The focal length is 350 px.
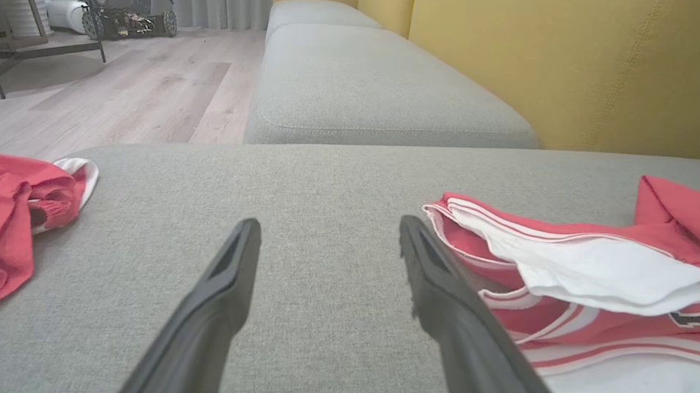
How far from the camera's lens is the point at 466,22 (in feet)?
3.490

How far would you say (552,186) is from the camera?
390mm

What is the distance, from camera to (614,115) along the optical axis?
626 mm

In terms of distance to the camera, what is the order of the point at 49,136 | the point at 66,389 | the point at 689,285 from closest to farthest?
the point at 66,389 < the point at 689,285 < the point at 49,136

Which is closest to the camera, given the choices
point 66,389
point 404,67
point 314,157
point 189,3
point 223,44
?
point 66,389

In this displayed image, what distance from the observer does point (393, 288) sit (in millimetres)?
247

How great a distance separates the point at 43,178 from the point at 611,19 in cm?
81.0

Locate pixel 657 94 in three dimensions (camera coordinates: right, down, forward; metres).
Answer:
(0.512, -0.169, 0.599)

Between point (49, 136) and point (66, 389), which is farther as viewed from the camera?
point (49, 136)

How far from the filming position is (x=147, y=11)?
276.0 cm

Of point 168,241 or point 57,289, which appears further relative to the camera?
point 168,241

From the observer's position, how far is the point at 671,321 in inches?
8.66

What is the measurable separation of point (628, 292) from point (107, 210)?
0.390 metres

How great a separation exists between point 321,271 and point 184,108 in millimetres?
1537

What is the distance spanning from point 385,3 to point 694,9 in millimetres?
1533

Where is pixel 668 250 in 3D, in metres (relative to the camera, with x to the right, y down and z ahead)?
(0.232, 0.039, 0.262)

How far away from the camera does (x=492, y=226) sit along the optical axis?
0.289 m

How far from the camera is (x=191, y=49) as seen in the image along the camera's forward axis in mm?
2505

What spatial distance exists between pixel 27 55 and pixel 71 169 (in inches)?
84.18

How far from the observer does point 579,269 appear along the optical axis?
0.238 m

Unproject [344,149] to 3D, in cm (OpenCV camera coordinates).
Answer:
(-0.7, -6.1, 45.4)

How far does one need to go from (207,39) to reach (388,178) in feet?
10.093

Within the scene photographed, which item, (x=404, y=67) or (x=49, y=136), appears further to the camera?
(x=49, y=136)
